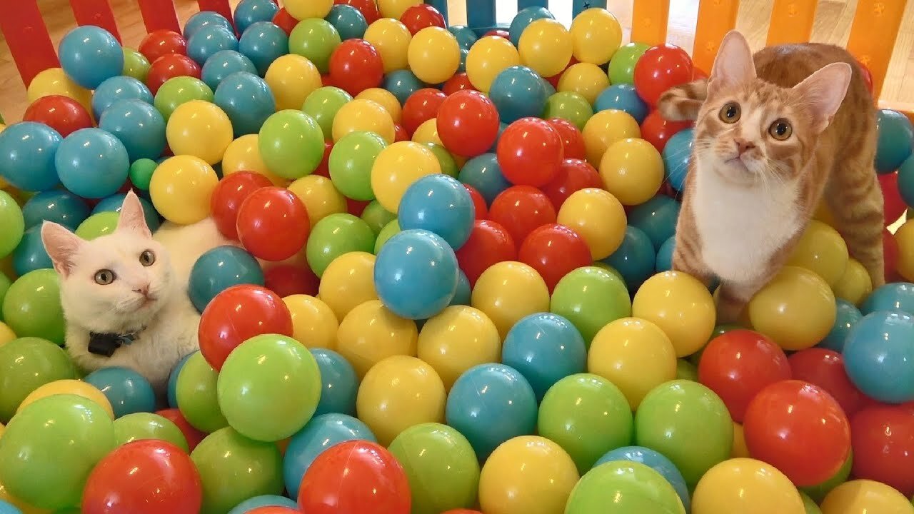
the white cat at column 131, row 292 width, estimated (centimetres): 14.6
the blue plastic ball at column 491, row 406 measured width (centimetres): 6.9
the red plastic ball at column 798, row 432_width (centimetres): 6.3
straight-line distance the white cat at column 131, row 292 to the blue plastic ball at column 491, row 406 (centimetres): 30.7
